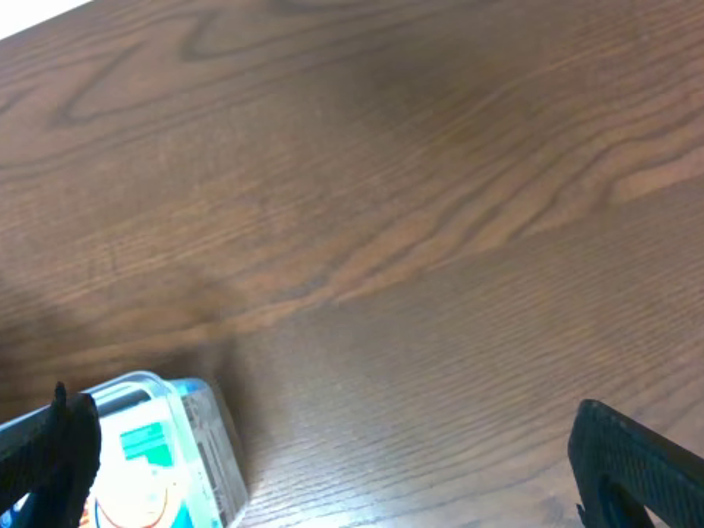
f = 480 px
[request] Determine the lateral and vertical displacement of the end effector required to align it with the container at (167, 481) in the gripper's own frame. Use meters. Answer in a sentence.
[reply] To face the container at (167, 481) head-on, the hand should translate 0.117 m to the left and 0.204 m down.
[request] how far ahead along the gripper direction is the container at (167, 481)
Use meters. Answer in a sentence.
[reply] The along-axis distance from the fingertips to the container at (167, 481) works out to 0.163 m.
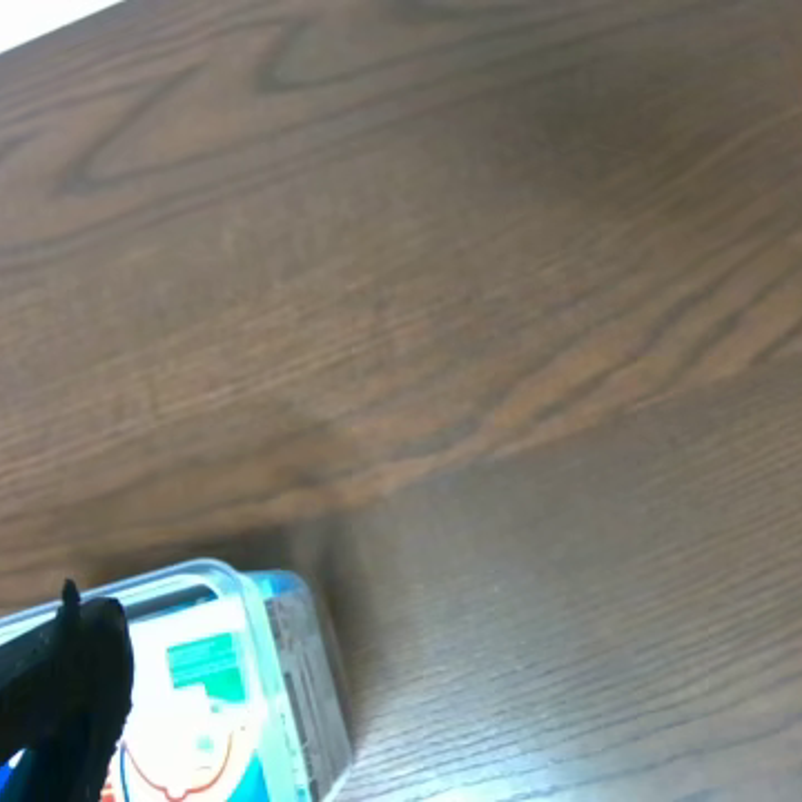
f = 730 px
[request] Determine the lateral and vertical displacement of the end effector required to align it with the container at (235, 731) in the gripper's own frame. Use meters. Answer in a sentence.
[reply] To face the container at (235, 731) head-on, the hand should translate 0.116 m to the left and 0.202 m down.
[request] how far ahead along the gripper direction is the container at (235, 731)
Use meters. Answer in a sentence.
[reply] The along-axis distance from the fingertips to the container at (235, 731) works out to 0.162 m.
